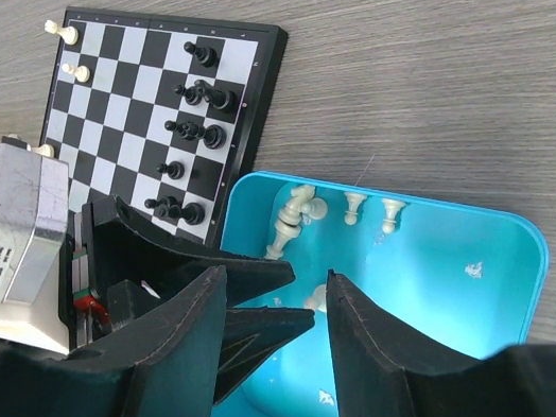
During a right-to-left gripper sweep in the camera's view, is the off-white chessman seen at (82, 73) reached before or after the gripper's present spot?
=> after
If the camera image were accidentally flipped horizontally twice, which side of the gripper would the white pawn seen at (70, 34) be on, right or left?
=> left
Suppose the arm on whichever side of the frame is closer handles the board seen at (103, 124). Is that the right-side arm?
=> no
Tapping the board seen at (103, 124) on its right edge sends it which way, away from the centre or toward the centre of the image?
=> away from the centre
